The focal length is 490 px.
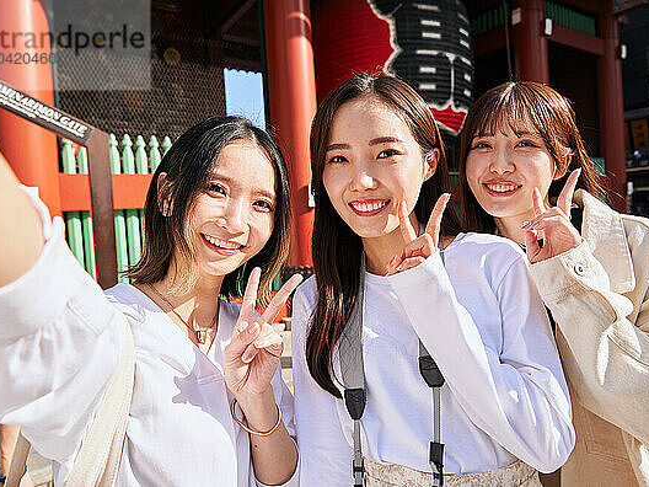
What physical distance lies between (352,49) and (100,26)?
4.09m

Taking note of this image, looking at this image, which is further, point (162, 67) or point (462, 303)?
point (162, 67)

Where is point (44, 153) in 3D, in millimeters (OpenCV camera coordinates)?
(-2906, -939, 5200)

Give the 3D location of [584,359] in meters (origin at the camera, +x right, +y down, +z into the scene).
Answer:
(0.71, 0.32, 1.33)

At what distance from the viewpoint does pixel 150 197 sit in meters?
1.80

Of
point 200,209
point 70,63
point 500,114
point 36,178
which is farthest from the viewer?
point 70,63

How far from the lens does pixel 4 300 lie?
2.24 feet

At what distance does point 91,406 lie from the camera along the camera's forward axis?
1.07 m

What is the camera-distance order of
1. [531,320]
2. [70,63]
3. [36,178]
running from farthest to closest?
[70,63], [36,178], [531,320]

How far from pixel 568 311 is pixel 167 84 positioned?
25.9ft

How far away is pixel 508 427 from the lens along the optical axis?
118cm

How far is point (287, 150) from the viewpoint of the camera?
6093 millimetres

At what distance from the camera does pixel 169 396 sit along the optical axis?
1.38 meters

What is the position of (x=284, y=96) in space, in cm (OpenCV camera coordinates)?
(-50, -183, 618)

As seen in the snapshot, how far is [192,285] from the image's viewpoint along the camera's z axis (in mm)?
1643

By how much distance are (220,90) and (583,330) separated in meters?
8.15

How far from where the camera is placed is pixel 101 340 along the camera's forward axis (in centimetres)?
94

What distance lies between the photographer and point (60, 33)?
7.33 metres

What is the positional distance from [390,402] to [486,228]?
108 centimetres

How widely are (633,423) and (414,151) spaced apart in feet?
3.30

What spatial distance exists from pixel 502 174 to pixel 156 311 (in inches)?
53.9

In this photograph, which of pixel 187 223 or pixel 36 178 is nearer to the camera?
pixel 187 223

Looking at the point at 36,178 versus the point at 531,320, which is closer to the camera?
the point at 531,320
